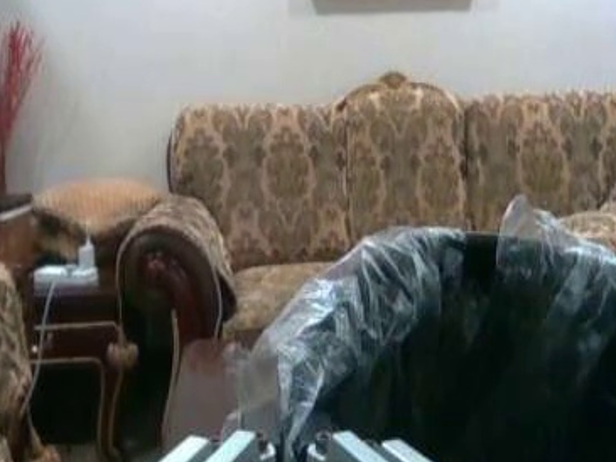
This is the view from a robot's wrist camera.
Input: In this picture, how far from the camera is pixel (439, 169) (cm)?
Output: 234.8 cm.
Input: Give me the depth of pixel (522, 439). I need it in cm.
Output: 25.0 cm.
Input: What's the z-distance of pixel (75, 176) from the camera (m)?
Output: 2.415 m.
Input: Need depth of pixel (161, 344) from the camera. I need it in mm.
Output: 1707 mm.
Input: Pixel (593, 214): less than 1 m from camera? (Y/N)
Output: N.
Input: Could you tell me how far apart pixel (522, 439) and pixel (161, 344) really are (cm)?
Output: 157.5 cm.
